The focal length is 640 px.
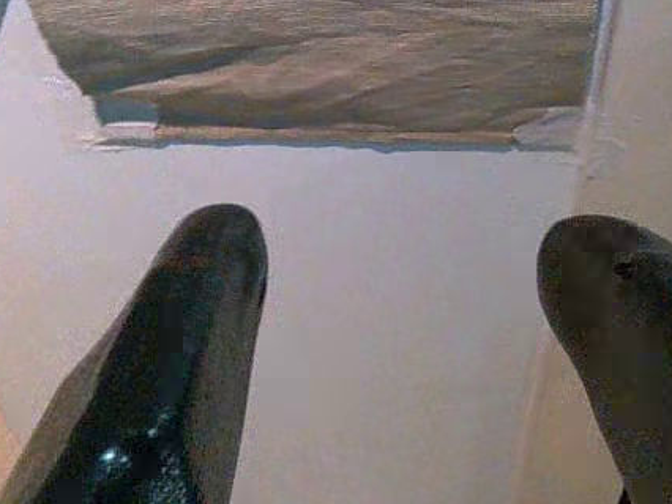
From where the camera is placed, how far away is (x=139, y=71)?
1.229 ft

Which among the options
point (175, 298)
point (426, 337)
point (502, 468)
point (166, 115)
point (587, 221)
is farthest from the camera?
point (502, 468)

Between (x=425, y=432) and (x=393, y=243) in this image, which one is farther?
(x=425, y=432)

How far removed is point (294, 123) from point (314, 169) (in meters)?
0.039

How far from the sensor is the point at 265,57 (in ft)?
1.169

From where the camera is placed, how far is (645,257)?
0.259 feet

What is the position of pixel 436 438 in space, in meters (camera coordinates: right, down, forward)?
(0.091, 0.167, 0.588)

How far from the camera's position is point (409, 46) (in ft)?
1.109

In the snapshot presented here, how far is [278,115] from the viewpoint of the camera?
38.5 centimetres

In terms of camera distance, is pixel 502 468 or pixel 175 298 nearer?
pixel 175 298

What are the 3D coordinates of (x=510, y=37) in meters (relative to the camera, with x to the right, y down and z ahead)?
(0.092, -0.114, 0.325)

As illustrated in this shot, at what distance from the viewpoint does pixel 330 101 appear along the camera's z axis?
1.218ft

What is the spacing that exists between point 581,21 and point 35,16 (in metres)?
0.300

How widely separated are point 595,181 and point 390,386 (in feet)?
0.837

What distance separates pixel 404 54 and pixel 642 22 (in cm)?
12.4

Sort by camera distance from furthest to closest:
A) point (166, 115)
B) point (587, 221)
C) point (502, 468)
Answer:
point (502, 468)
point (166, 115)
point (587, 221)

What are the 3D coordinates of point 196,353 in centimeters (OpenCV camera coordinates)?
(-1.4, 1.0, 6.8)

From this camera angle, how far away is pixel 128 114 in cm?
40.8

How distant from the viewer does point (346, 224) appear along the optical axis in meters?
0.442

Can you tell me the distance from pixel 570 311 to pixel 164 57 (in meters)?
0.325

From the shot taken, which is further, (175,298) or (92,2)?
(92,2)

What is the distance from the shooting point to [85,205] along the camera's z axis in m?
0.471

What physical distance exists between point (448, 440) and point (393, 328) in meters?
0.150
